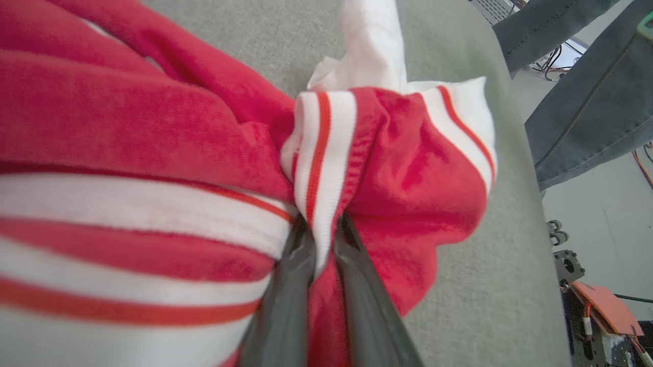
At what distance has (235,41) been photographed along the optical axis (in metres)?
0.131

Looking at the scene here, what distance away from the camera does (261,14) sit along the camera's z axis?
14.7 centimetres

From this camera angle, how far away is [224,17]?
0.134 metres

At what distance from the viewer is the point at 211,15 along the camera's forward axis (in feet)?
0.430

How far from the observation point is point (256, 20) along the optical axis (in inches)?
5.64
